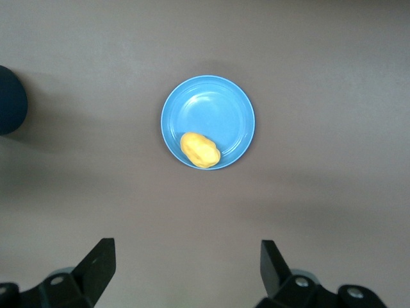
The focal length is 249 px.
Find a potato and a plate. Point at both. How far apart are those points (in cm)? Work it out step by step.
Potato: pixel (200, 150), depth ≈ 50.6 cm
Plate: pixel (211, 106), depth ≈ 53.4 cm
Offset across the image ≈ 9.9 cm
Depth offset = 53.4 − 50.6 = 2.8 cm
Distance = √(offset across the image² + depth offset²) = √(9.9² + 2.8²) = 10.3 cm
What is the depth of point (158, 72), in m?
0.54
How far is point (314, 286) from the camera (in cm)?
10.2
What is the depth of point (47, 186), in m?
0.60
